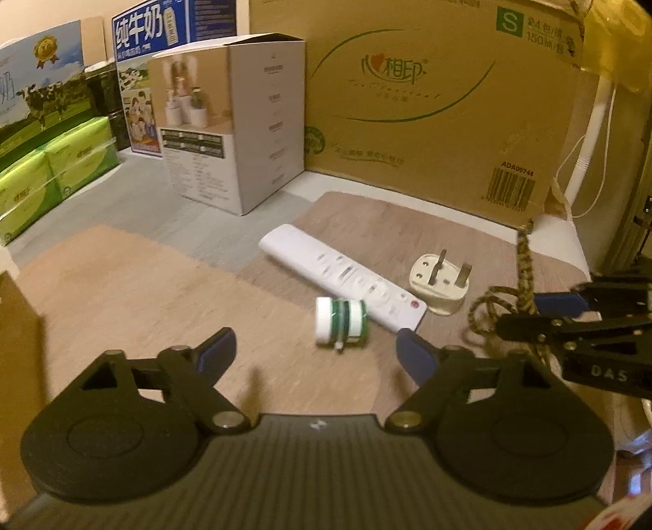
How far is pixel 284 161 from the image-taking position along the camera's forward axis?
355 mm

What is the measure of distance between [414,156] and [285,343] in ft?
0.84

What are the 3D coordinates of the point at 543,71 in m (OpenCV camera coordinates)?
(0.228, -0.189, 0.198)

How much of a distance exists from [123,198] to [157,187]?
52 mm

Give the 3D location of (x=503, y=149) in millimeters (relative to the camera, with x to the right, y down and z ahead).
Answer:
(205, -120, 274)

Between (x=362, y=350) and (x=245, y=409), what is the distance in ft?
0.29

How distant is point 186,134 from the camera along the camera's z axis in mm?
286

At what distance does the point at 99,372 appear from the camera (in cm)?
7.1

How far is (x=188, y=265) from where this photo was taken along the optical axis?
26.1 cm

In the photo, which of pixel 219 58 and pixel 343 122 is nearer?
pixel 219 58

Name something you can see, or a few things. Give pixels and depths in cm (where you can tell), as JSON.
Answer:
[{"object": "white product box", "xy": [236, 122], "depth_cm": 25.7}, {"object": "cream plug adapter", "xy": [440, 283], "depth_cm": 22.8}, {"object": "large cardboard box", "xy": [428, 94], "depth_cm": 27.8}, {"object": "white remote control", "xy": [340, 275], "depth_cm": 23.7}, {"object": "white cable", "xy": [590, 137]}]

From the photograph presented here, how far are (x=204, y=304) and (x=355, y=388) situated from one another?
133 mm

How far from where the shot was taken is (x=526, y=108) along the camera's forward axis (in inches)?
9.18

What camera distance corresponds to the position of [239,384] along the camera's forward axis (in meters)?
0.18

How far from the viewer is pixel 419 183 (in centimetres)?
34.9

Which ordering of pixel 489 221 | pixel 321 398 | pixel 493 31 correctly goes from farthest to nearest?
1. pixel 489 221
2. pixel 493 31
3. pixel 321 398

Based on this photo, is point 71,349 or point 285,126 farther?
point 285,126

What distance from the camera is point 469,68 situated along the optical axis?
0.780 feet
